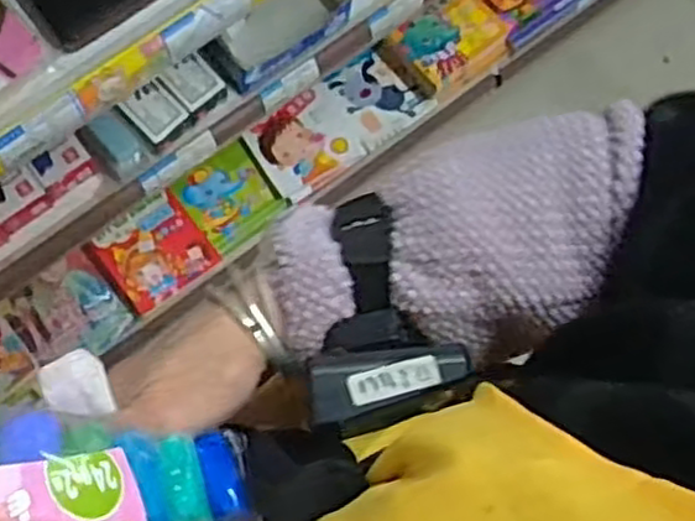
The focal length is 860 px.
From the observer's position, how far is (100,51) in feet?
2.395

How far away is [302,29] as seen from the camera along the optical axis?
1.027 m

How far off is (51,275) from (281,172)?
378mm

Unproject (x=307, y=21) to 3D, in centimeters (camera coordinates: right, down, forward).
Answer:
(-5.0, -27.3, 102.4)

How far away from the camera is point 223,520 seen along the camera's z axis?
1.130ft

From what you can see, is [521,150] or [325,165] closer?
[521,150]

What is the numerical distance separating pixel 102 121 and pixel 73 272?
39.5 cm

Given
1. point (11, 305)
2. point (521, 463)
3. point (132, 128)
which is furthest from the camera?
point (11, 305)

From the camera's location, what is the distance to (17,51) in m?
0.713

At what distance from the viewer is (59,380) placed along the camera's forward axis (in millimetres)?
366

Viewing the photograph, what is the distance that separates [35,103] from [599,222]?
51.2cm

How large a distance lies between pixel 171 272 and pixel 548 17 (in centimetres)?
71.5

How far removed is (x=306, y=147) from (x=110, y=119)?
1.406ft

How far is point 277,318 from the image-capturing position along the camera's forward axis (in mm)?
375

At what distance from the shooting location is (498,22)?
137.8 cm

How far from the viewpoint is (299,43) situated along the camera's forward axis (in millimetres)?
1035

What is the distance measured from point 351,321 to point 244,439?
7.2cm

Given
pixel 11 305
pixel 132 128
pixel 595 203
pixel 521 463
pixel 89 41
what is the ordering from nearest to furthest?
pixel 521 463 < pixel 595 203 < pixel 89 41 < pixel 132 128 < pixel 11 305

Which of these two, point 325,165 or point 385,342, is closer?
point 385,342

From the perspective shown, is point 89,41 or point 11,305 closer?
point 89,41

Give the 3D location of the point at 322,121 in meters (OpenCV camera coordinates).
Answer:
(-0.043, -0.209, 1.346)

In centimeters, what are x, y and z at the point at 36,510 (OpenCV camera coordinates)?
(-10.3, 8.2, 27.0)

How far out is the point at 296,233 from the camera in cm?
37.9
